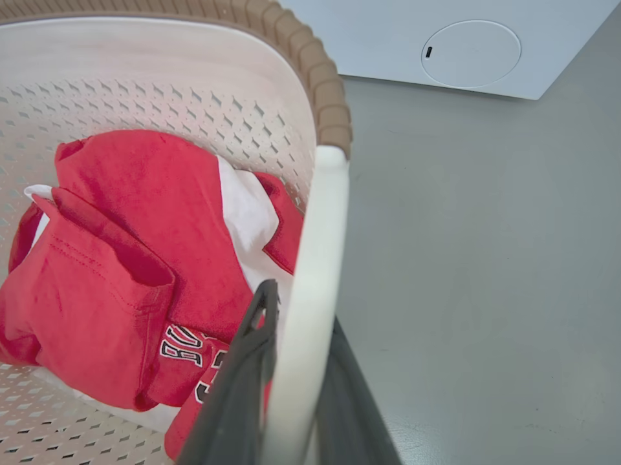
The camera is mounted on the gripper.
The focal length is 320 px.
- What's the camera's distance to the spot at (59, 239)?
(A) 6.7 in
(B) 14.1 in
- A
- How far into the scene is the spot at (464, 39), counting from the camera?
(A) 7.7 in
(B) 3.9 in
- A
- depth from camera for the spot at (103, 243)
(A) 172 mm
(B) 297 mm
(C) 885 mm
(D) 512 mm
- A
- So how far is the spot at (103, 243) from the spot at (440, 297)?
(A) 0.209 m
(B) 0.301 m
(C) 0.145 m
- A
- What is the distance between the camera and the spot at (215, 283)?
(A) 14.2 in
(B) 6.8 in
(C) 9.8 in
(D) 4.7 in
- B
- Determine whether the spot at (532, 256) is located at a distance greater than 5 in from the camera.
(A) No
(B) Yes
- B
